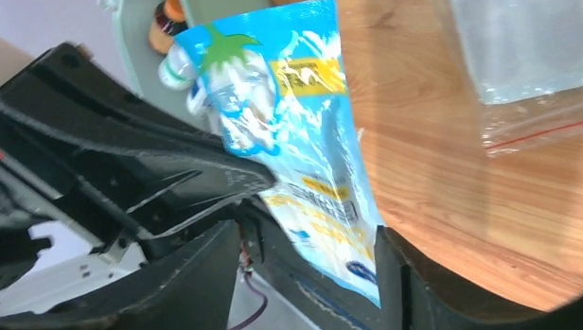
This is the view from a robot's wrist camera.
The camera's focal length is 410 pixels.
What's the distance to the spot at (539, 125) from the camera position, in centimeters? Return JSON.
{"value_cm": 19.8}
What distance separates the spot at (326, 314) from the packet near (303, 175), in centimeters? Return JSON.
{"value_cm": 33.9}
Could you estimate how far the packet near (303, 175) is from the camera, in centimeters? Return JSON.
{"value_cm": 17.8}
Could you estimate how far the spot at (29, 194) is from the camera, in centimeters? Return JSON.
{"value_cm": 20.1}
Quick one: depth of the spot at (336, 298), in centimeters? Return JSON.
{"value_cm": 44.0}
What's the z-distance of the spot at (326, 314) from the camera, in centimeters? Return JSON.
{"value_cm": 46.9}
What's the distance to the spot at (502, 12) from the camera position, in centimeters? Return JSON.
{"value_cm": 19.3}
